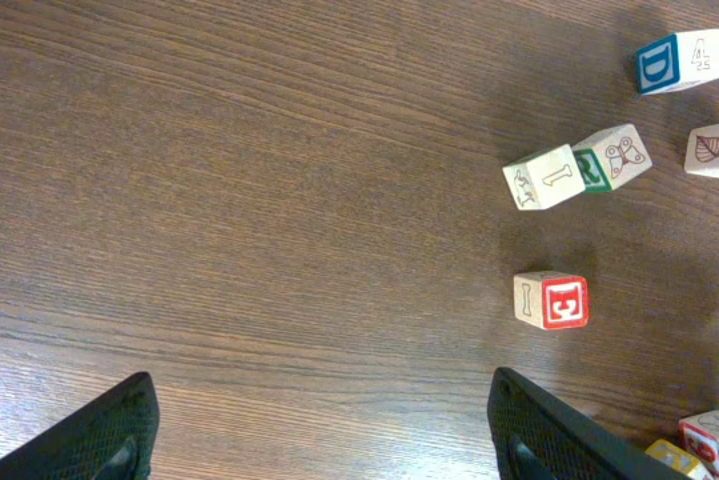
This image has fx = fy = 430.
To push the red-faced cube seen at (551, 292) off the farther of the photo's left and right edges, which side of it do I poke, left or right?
right
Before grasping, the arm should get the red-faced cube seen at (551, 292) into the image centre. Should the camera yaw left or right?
right
